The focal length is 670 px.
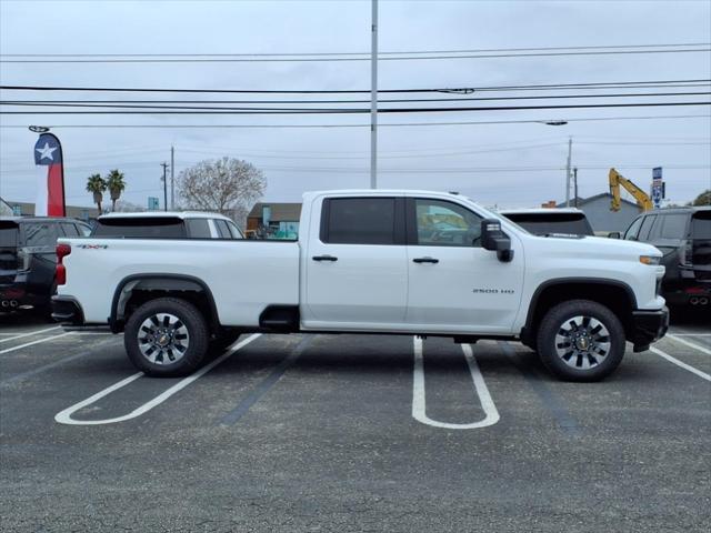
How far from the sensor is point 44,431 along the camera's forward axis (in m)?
5.46

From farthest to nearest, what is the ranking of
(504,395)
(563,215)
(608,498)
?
(563,215) → (504,395) → (608,498)

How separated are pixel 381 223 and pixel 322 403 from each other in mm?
2045

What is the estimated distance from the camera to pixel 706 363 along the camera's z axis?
8086mm

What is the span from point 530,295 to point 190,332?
3636 millimetres

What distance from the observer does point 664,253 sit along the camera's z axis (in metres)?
10.7

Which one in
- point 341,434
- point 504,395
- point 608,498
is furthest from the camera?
point 504,395

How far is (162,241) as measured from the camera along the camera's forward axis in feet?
23.8

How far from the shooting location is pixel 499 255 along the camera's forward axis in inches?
269

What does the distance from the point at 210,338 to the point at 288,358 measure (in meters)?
1.23

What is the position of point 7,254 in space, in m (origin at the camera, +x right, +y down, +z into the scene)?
(-5.74, -0.19, 11.02)

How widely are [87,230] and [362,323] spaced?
29.4ft

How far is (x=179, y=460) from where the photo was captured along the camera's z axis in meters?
4.75

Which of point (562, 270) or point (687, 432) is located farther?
point (562, 270)

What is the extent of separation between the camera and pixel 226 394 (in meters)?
6.63

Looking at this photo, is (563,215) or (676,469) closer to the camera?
(676,469)

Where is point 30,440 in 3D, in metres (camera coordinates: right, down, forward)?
(-2.54, 1.36, 5.23)

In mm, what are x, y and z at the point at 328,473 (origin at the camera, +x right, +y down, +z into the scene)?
(-183, 1392, 4492)

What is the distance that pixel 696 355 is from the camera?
28.2ft

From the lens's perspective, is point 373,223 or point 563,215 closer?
point 373,223

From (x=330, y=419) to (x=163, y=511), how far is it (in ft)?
6.79

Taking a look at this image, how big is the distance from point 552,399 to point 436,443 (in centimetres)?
183

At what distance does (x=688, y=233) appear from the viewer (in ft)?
33.7
